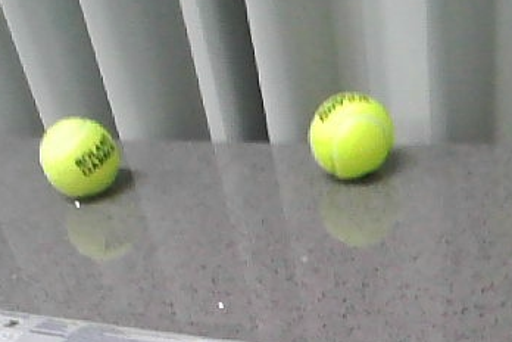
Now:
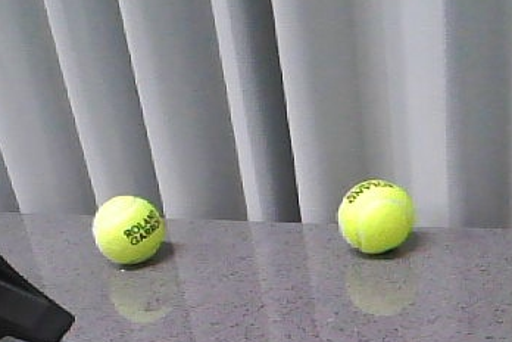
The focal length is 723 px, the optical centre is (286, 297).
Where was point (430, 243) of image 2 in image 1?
[411, 164]
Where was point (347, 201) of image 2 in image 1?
[319, 118]
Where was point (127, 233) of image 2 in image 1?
[78, 163]
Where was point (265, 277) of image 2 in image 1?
[232, 209]
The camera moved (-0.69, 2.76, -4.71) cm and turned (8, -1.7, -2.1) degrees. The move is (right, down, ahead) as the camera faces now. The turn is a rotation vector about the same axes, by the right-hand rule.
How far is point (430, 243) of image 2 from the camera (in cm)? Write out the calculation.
Match in image 1: (411, 164)
Lens distortion: small
With the camera's turn undone = (411, 164) rotated by (-8, 1.7, 2.1) degrees = (434, 271)
Parallax in y = 271 - 243 = 28 px
Pixels from centre = 271 - 297 = -26 px
Depth = (focal length * move down - pixels from centre * move ahead) / parallax = (723 * 2.76 - (-26) * (-4.71)) / 28 = (1995.48 - 122.46) / 28 = 1873.02 / 28 = 66.9 cm
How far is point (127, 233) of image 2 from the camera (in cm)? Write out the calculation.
Match in image 1: (78, 163)
Lens distortion: small
With the camera's turn undone = (78, 163) rotated by (-8, 1.7, 2.1) degrees = (107, 259)
Parallax in y = 259 - 233 = 26 px
Pixels from centre = 259 - 297 = -38 px
Depth = (focal length * move down - pixels from centre * move ahead) / parallax = (723 * 2.76 - (-38) * (-4.71)) / 26 = (1995.48 - 178.98) / 26 = 1816.5 / 26 = 69.9 cm
